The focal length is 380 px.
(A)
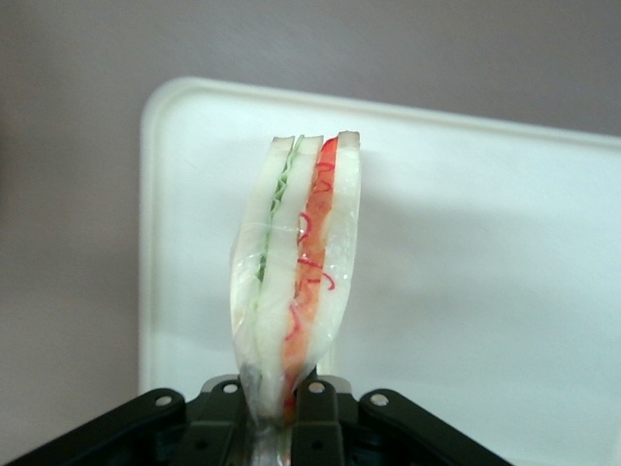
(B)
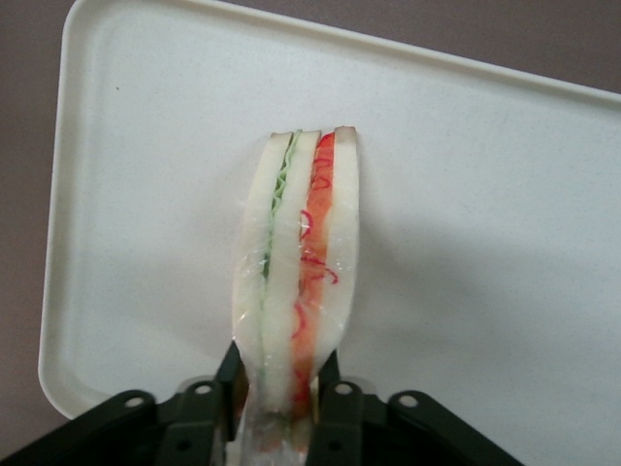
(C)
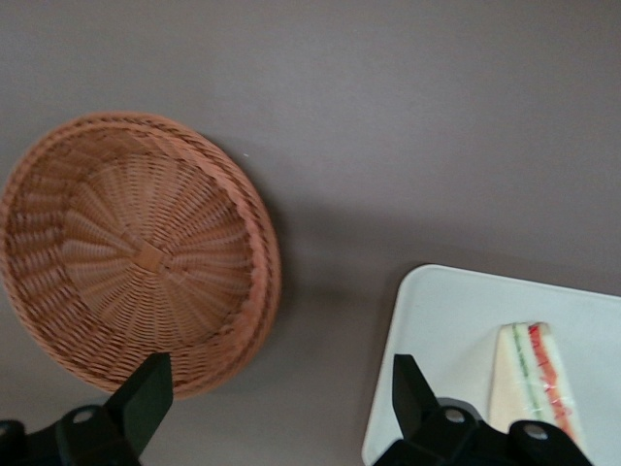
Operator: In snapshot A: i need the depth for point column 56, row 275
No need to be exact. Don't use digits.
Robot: Twenty-eight centimetres
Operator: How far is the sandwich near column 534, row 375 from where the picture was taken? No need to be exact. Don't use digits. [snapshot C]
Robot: Thirty-seven centimetres
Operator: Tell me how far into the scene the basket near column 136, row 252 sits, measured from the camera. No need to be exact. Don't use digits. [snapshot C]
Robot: Forty-one centimetres
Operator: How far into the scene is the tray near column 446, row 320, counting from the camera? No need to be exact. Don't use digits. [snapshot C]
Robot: Forty centimetres
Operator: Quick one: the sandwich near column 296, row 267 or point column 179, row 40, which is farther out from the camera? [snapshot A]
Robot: Point column 179, row 40
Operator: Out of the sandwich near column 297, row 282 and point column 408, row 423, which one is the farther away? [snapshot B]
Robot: The sandwich near column 297, row 282
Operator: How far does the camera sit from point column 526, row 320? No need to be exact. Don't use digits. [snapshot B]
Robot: Twenty-one centimetres
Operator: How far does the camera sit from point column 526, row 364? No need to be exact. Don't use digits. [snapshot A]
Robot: Twenty-eight centimetres
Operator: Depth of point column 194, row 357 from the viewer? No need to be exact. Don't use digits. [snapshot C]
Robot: Forty-one centimetres
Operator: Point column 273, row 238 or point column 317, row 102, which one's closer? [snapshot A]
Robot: Point column 273, row 238
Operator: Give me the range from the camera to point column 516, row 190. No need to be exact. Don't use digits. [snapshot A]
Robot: Twenty-four centimetres
